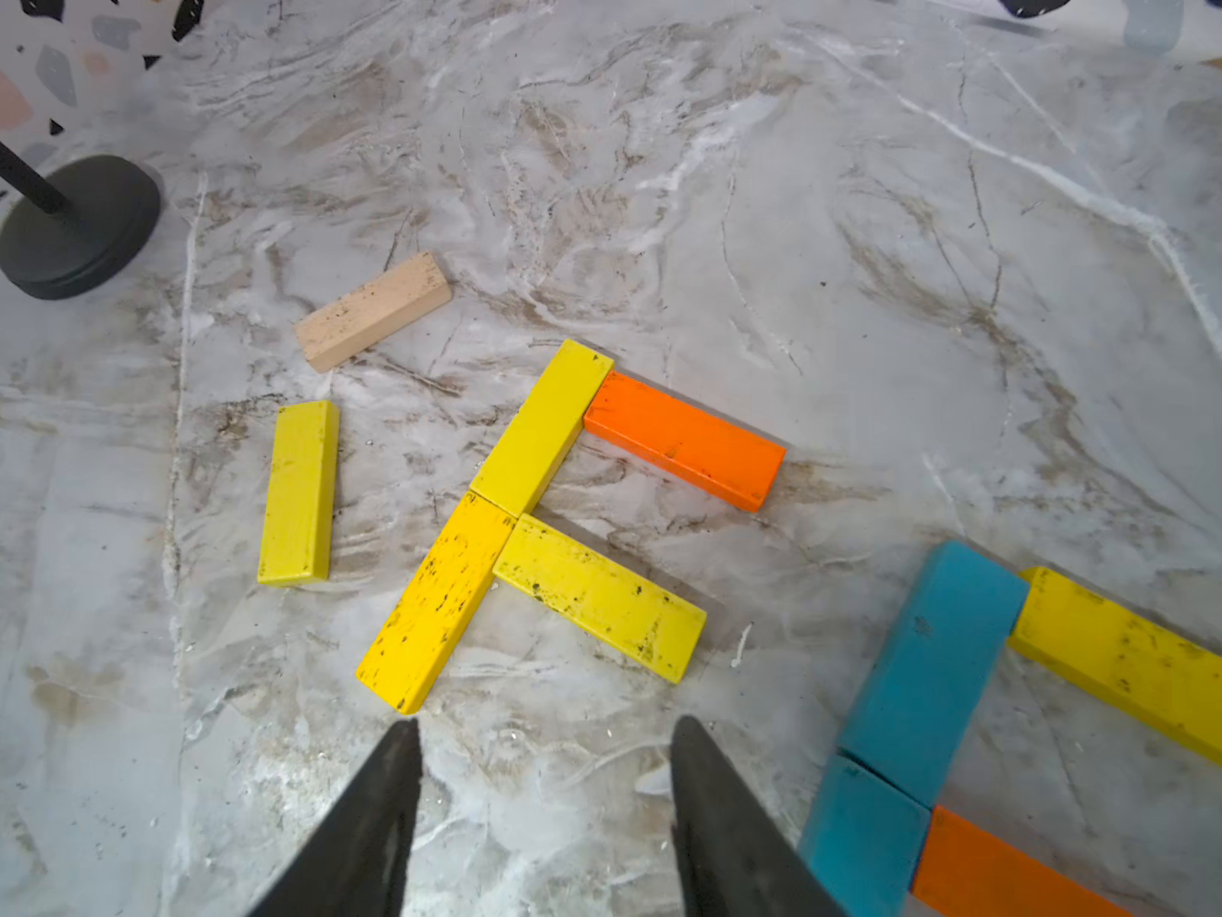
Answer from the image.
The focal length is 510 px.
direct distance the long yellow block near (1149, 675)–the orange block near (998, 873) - 3.4 inches.
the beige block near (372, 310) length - 3.5 inches.
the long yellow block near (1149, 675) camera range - 7.1 inches.
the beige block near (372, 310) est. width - 1.2 inches.
